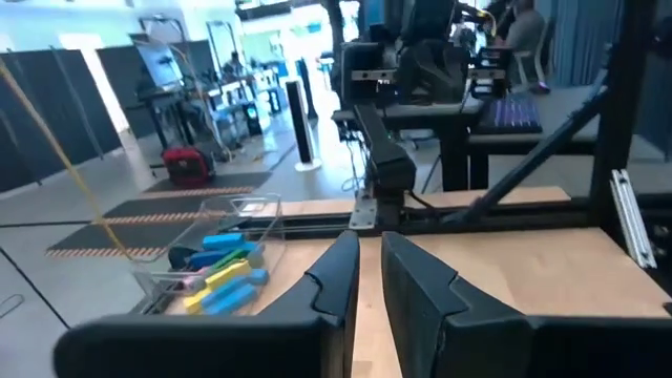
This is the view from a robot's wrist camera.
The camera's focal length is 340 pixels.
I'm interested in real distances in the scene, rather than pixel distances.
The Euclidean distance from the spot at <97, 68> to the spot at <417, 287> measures 6.14 metres.
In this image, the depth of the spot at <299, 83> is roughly 3.37 metres.
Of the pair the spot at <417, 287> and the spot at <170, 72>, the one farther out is the spot at <170, 72>.
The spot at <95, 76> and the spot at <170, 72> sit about 1.62 metres from each other.
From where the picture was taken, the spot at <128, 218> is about 3.17 metres away.
